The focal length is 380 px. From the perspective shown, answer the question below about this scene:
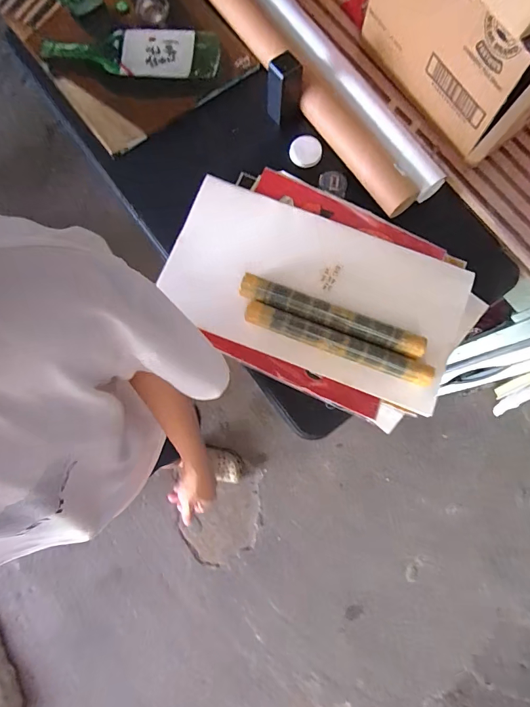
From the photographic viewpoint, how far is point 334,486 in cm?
142.6

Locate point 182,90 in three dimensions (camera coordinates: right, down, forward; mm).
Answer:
(-190, -606, 866)

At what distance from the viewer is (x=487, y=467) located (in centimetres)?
142.8

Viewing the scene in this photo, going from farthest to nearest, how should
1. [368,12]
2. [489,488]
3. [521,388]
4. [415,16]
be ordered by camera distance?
1. [489,488]
2. [521,388]
3. [368,12]
4. [415,16]

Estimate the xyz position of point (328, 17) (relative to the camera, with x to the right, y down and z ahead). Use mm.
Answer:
(150, -797, 890)

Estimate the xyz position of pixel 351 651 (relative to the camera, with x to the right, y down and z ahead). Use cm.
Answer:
(29.9, 103.2, 129.9)

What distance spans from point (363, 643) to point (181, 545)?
2.376 ft

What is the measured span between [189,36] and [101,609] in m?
1.80

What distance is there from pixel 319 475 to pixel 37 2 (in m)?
1.59

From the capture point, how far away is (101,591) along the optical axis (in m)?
1.38

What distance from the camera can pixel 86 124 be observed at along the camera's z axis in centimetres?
83.5

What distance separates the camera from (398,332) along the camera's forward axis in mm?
712

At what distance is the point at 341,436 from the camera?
141.8 cm

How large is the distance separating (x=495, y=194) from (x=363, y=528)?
1.17 metres

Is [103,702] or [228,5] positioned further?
[103,702]

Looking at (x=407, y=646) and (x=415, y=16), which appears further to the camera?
(x=407, y=646)

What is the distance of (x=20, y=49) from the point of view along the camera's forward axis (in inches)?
34.44

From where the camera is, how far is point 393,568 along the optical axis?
136.7 cm

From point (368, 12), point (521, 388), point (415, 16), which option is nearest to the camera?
point (415, 16)

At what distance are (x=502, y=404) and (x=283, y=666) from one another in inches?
48.28

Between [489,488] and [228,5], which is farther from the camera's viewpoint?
[489,488]

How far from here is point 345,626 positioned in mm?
1318

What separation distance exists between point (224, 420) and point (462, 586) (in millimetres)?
1049
